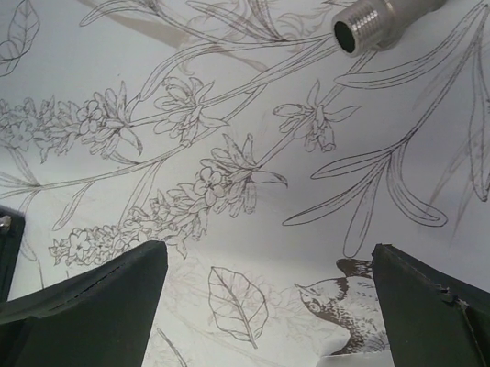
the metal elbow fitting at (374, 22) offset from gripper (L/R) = 4.8 cm right
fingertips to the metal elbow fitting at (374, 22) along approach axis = 7.4 cm
